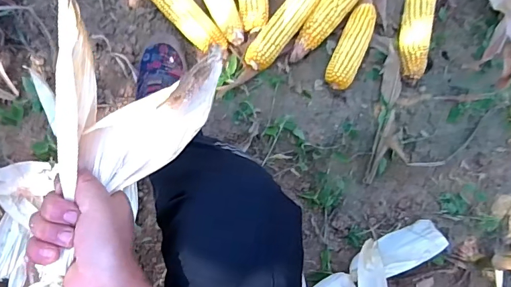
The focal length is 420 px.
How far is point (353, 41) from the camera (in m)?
0.758
